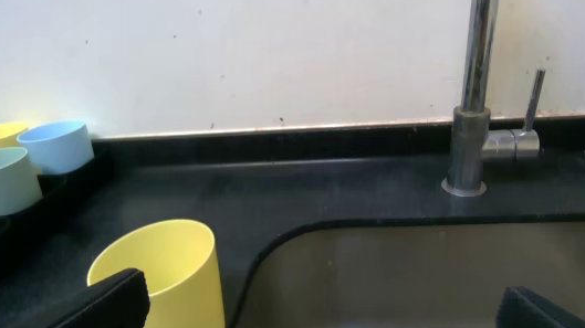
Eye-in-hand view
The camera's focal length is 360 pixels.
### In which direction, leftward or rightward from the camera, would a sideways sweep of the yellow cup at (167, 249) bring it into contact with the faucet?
rightward

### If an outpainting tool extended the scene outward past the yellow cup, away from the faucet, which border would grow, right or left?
left

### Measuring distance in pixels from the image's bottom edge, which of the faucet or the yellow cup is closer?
the yellow cup

